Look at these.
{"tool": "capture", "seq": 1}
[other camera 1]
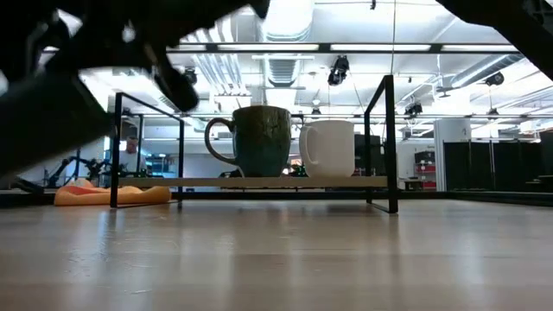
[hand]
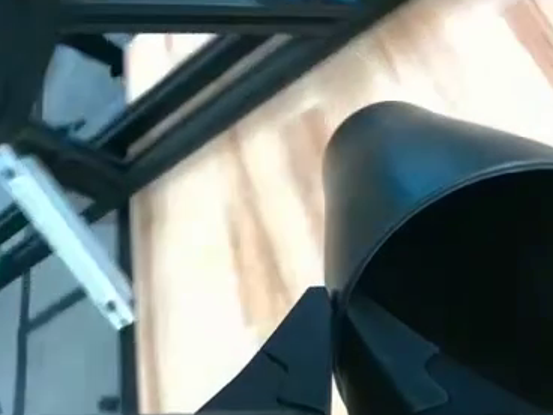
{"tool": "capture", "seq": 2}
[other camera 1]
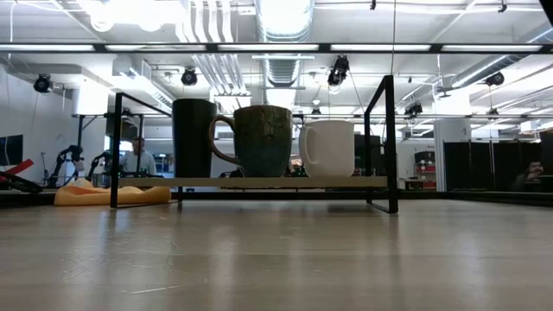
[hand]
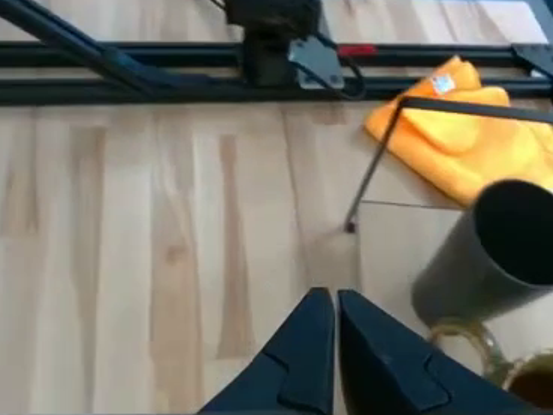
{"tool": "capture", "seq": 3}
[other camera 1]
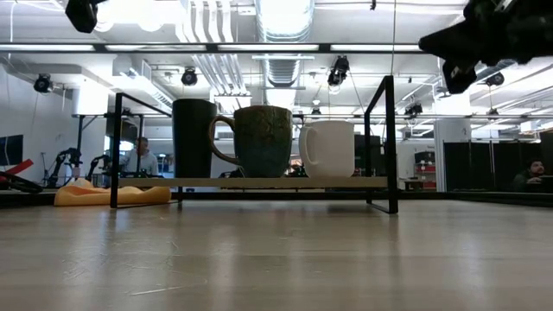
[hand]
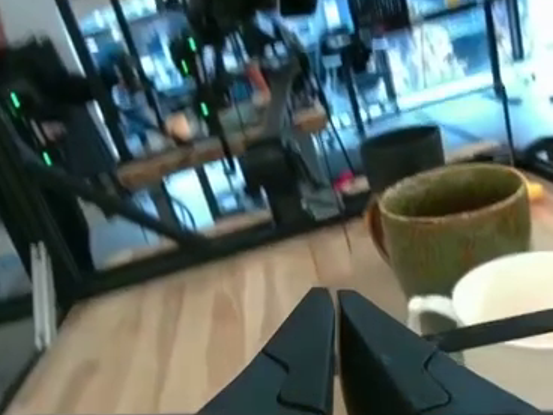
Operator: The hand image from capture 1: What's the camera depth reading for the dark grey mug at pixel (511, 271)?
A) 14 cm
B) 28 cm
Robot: A
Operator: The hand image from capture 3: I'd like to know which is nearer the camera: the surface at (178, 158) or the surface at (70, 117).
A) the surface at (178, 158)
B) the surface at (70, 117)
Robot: A
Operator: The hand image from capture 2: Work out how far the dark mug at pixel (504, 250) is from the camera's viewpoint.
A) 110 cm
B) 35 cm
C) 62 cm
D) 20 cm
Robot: B
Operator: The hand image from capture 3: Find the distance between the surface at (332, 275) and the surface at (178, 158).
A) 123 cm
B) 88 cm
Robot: A
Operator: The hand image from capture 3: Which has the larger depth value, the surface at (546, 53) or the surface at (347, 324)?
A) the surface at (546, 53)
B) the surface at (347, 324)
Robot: A
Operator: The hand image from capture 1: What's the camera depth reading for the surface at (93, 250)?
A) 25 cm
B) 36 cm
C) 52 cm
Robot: B
